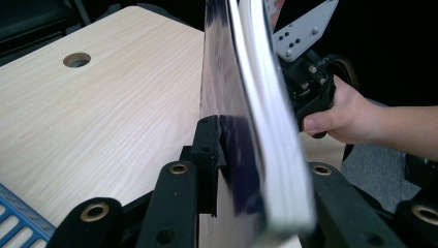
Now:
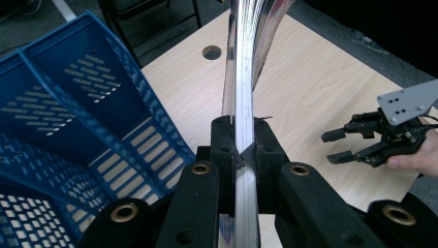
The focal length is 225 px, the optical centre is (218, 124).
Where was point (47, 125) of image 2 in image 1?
out of view
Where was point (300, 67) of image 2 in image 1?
[191, 64]
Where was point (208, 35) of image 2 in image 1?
[73, 43]
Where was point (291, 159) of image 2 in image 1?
hidden
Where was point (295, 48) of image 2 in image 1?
[184, 47]
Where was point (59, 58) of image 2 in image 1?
out of view
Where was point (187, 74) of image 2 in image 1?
[36, 87]
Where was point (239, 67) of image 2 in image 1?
moved
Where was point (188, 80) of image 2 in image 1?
[37, 93]
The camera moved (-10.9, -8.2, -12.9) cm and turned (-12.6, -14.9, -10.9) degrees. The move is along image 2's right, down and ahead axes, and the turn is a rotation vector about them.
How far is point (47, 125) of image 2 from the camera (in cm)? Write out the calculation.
In image 1: out of view, so can't triangulate
Depth ≈ 32.8 cm
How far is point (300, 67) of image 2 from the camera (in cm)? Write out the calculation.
In image 1: (191, 64)
Lens distortion: small
Corrected for the turn = (191, 64) rotated by (12.6, 14.9, 10.9) degrees = (268, 7)
Parallax in y = 7 − 67 = -60 px
Pixels from centre = 7 − 124 = -117 px
Depth = (focal length × move down − pixels from centre × move ahead) / parallax = (225 × (-8.2) − (-117) × (-12.9)) / (-60) = (-1845 − 1509.3) / (-60) = -3354.3 / (-60) = 55.9 cm
